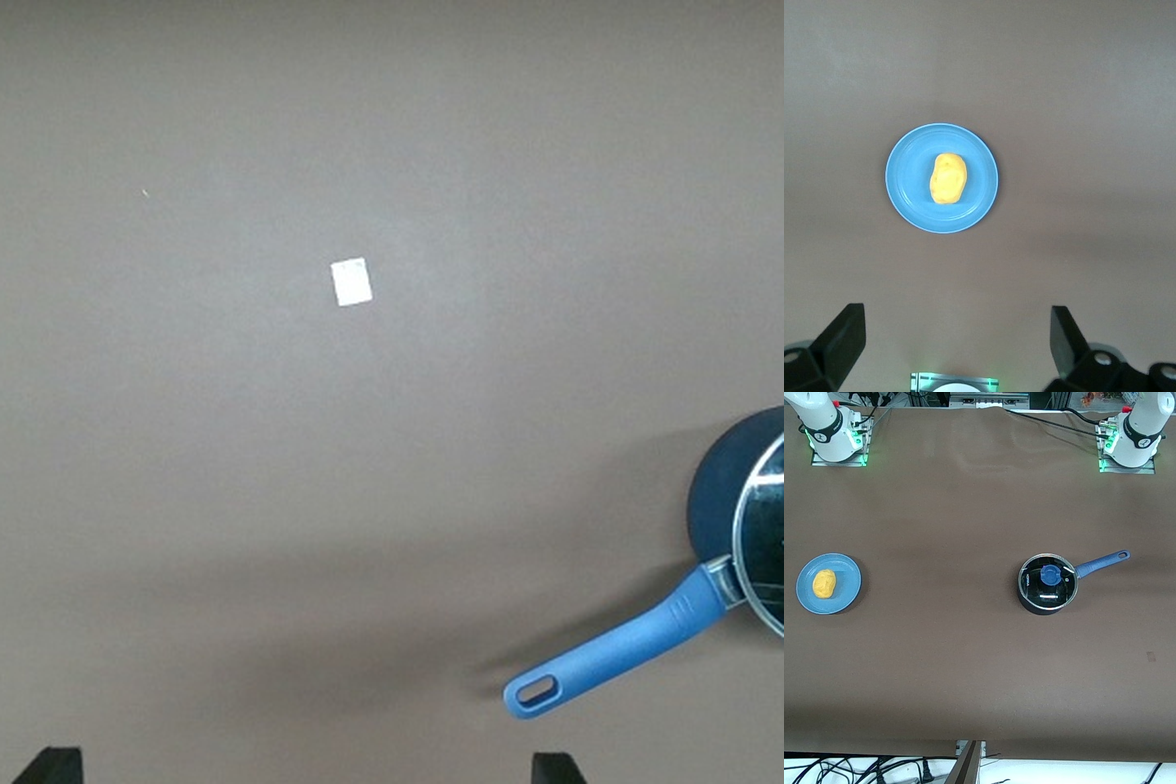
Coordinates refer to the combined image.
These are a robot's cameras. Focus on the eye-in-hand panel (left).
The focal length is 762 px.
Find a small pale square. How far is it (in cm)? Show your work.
Location: (352, 285)
Edge pixels: (347, 259), (356, 306)
Size in pixels = √((356 - 347)² + (306 - 259)²) = 48 px
True size ≈ 3.4 cm
Distance from the camera = focal length · true size / size in pixels = 762 · 3.4 / 48 = 54.0 cm
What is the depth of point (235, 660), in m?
0.58
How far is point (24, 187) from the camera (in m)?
0.54
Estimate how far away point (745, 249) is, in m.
0.55
